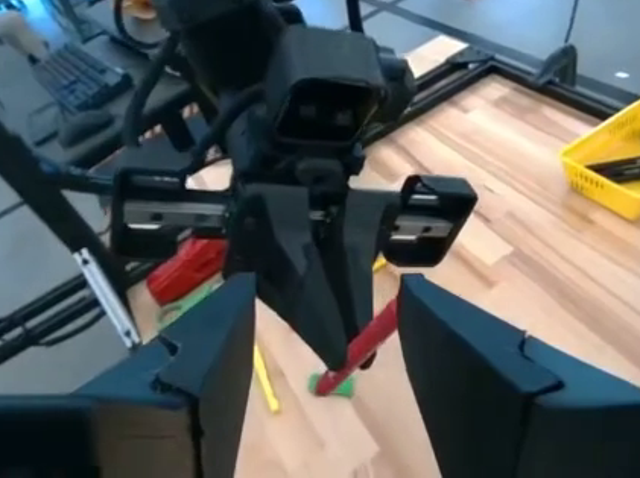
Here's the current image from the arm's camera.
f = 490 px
In the wrist-mounted camera's frame, is an up or a down shift needed to point at the crayon located at column 359, row 348?
down
Side of the crayon located at column 359, row 348 with respect to the end effector: left or right?
right
Please report the distance between the lens and the crayon located at column 359, row 348. Write numbers in words.
eighteen centimetres
